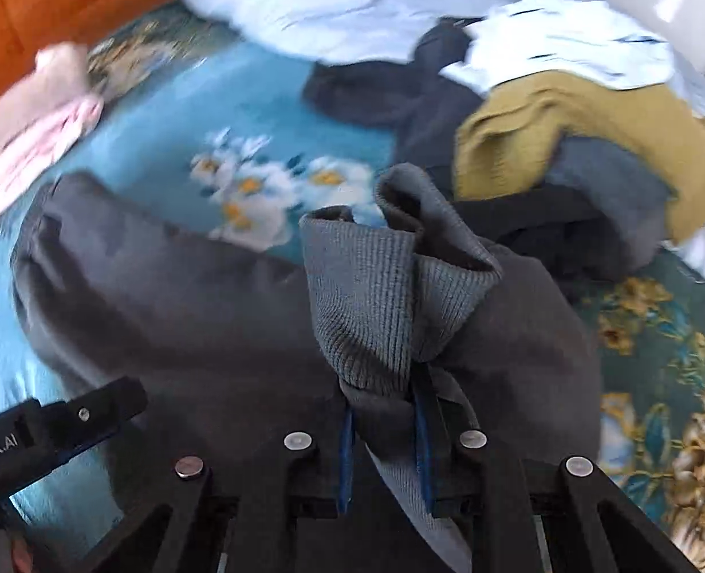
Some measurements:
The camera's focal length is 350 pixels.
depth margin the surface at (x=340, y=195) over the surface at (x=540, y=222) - 7.4 cm.
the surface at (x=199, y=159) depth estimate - 33.7 cm.
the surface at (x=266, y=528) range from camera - 5.3 cm.
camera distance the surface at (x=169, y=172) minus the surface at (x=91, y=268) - 9.5 cm.
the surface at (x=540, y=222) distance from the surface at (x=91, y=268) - 36.0 cm.
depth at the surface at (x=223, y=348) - 23.5 cm.
